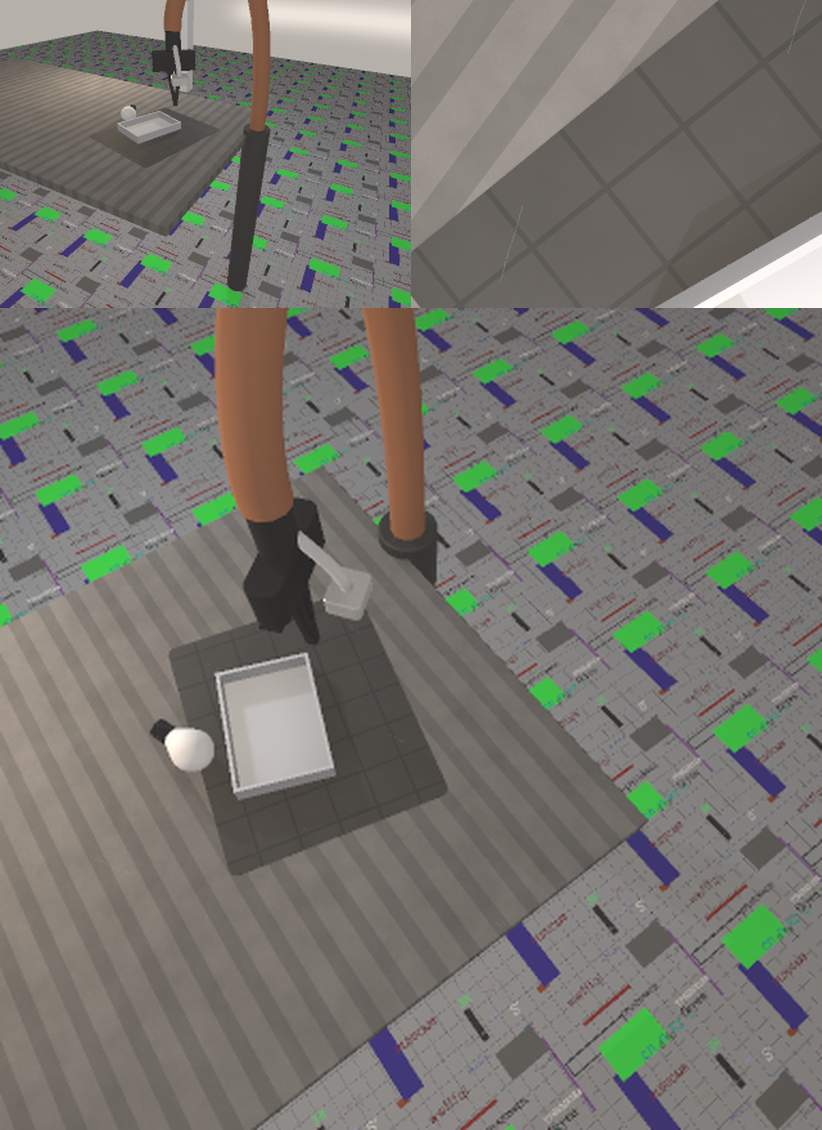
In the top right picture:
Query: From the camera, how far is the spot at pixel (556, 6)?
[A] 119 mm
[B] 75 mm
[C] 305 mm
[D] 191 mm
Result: [D] 191 mm
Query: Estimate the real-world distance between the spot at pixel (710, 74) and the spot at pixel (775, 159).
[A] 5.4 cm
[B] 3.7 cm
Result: [A] 5.4 cm
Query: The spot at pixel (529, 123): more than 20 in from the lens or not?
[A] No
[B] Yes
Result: [A] No
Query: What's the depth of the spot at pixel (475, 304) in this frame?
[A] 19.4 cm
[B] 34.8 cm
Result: [A] 19.4 cm
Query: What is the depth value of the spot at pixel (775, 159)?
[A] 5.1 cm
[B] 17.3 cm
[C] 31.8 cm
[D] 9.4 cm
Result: [B] 17.3 cm
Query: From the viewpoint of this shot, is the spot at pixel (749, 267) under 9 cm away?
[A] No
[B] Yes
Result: [A] No
